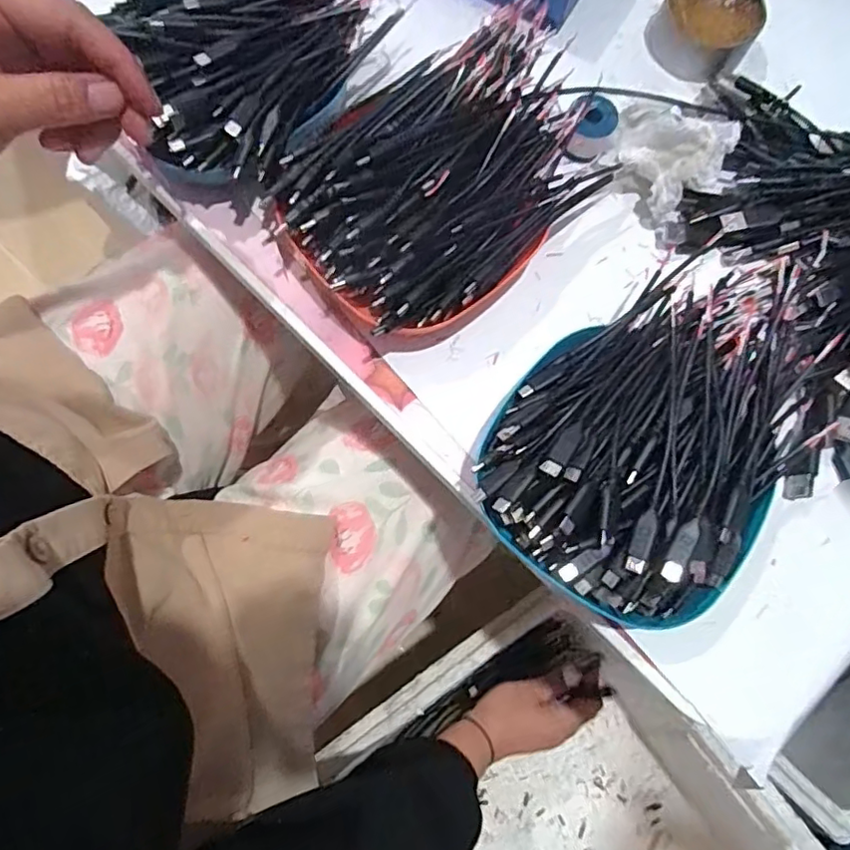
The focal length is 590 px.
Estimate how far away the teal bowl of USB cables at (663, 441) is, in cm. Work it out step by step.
Opposite edges: (660, 277), (660, 627)
Real size ≈ 18.1 cm
Apparent size = 627 − 277 = 350 px
Distance = focal length × real size / apparent size = 590 × 18.1 / 350 = 30.5 cm
